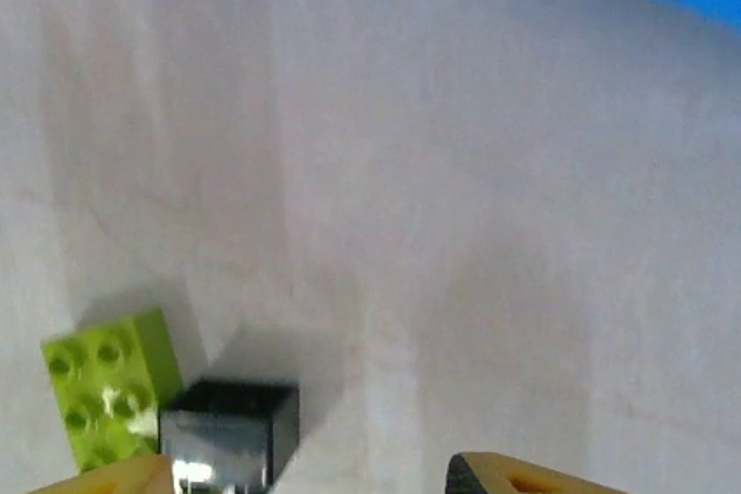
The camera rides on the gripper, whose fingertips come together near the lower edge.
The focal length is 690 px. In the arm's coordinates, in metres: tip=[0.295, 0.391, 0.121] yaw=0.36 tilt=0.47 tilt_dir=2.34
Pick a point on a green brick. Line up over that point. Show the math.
Green brick: pixel (112, 385)
Spot straight below the gripper: (383, 345)
Error right in the picture: about -0.075 m
Error up in the picture: about -0.009 m
Picture right, in the arm's axes = (cos(yaw), sin(yaw)) = (cos(0.36), sin(0.36)) = (0.936, 0.352)
Picture up, in the arm's axes = (-sin(yaw), cos(yaw)) = (-0.352, 0.936)
Move = error right * picture right + error up * picture up = -0.075 * (0.936, 0.352) + (-0.009) * (-0.352, 0.936) = (-0.067, -0.035) m
Target = tip + move = (0.295, 0.391) + (-0.067, -0.035) = (0.228, 0.356) m
Distance to move = sqrt((-0.067)^2 + (-0.035)^2) = 0.076 m
Lined up before the move (within 0.02 m)? 0.076 >= 0.02, so no
